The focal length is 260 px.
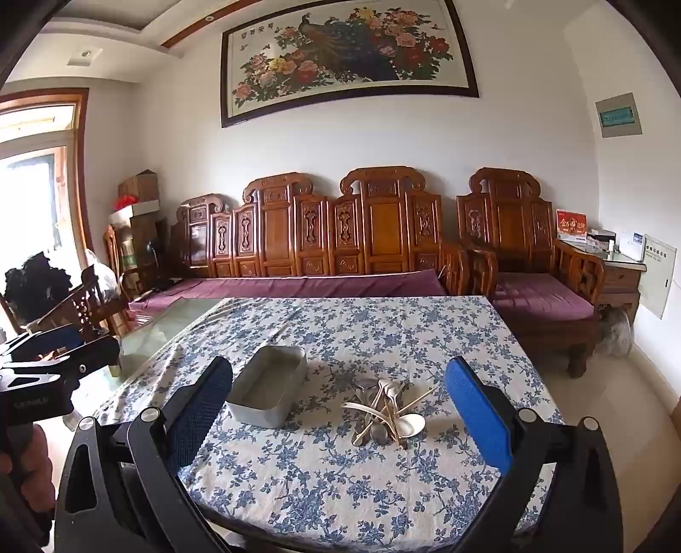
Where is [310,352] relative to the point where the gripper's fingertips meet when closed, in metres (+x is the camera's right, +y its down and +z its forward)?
(-0.074, 0.134, 0.537)

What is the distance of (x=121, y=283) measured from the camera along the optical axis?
1.428 metres

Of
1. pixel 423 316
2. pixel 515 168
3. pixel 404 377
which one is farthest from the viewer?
pixel 515 168

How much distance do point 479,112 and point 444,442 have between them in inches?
69.49

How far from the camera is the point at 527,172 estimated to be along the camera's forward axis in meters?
1.257

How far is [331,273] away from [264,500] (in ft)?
4.627

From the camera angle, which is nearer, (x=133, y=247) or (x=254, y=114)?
(x=254, y=114)

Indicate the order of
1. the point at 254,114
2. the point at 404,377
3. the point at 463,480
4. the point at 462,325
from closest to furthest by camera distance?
the point at 463,480 → the point at 404,377 → the point at 462,325 → the point at 254,114

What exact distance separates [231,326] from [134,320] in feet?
4.232

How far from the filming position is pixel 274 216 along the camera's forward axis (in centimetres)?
167.2

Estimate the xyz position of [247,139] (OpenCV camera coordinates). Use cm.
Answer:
(-66.0, -106.2, 158.3)

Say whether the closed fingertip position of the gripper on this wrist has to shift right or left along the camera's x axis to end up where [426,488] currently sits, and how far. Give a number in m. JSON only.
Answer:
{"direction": "right", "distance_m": 0.128}

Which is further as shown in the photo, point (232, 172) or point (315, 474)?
point (232, 172)

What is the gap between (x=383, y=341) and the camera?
0.688 meters

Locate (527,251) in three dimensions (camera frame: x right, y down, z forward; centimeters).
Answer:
(117.3, -22.3, 132.0)

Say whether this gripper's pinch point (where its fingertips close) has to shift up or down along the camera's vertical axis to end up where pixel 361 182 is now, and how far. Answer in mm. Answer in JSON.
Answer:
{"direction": "up", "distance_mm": 676}

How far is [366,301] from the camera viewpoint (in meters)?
0.940

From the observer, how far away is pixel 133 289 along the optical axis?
5.002 ft

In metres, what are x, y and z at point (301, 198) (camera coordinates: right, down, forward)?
(-0.242, -0.576, 1.612)

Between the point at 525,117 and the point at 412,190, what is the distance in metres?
1.022

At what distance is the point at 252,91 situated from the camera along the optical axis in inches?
56.16

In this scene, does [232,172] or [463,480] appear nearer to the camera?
[463,480]

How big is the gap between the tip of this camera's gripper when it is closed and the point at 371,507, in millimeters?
312

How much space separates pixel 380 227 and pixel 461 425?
1.295 m

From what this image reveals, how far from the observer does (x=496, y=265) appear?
2.997 feet

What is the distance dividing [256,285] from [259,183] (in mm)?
708

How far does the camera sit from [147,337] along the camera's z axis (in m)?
0.781
